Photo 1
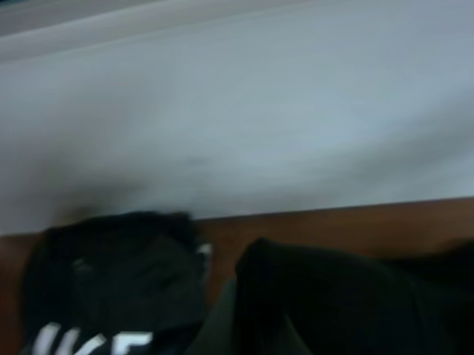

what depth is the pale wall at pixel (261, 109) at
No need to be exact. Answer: around 350 mm
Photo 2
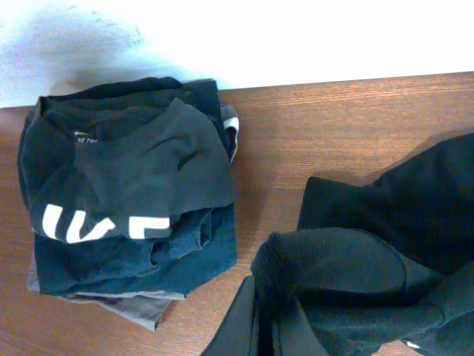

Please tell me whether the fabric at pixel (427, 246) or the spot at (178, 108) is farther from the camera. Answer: the spot at (178, 108)
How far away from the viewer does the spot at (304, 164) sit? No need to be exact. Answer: around 414 mm
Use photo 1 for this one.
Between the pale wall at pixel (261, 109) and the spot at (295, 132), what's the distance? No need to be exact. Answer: around 54 mm
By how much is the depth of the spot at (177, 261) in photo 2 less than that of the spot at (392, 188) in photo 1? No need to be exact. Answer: 108 mm
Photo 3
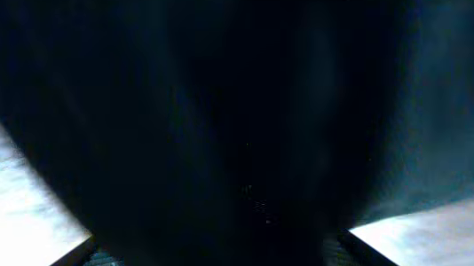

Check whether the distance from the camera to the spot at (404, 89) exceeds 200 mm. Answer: no
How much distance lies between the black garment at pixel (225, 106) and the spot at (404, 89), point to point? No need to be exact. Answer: around 63 mm
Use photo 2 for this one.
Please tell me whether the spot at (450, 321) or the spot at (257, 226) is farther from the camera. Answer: the spot at (257, 226)
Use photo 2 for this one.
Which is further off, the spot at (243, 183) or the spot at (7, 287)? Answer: the spot at (7, 287)
